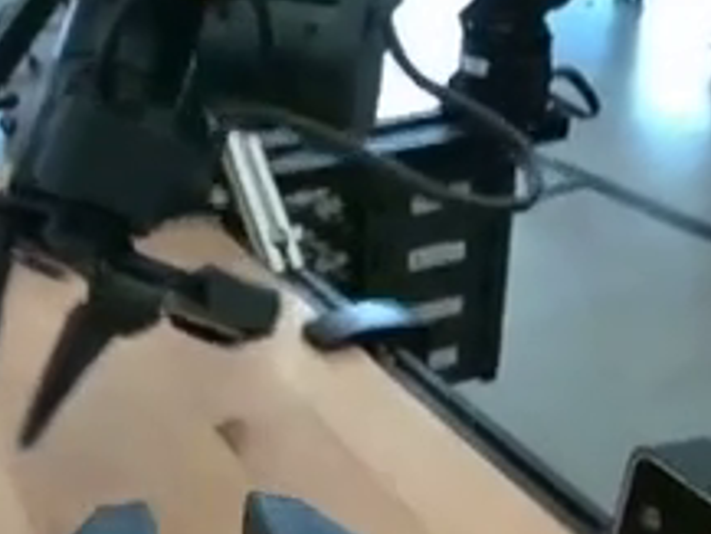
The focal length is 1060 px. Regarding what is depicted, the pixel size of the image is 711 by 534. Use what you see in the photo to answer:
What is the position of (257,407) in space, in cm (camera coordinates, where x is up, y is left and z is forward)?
(-6.5, 4.5, 49.2)

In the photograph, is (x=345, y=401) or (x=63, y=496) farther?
(x=345, y=401)

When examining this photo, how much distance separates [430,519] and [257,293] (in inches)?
4.28

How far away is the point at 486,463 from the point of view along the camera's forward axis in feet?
1.489

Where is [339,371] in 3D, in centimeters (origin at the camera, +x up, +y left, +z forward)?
(-5.1, 0.9, 52.2)

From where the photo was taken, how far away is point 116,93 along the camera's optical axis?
15.22 inches

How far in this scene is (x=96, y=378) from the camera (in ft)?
1.680

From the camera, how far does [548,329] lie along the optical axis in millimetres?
2408

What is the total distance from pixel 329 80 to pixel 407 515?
0.549 ft

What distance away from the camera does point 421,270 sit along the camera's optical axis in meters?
0.810

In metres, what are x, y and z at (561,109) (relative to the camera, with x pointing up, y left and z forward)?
(0.112, -0.142, 0.835)

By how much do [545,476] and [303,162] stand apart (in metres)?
0.364

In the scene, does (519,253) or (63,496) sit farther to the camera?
(519,253)

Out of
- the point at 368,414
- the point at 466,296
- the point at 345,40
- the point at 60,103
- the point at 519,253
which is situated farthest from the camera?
the point at 519,253

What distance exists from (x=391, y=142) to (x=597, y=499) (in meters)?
0.400

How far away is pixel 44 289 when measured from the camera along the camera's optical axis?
604 millimetres

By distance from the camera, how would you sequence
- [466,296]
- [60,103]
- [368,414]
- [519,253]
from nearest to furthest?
[60,103]
[368,414]
[466,296]
[519,253]

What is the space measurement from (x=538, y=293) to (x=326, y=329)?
2.074m

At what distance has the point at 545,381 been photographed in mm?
2200

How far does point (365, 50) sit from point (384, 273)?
40.4cm

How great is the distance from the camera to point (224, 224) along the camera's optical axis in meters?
0.698

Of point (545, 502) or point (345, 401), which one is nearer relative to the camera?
point (545, 502)

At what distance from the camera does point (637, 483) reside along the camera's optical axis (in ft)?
1.219
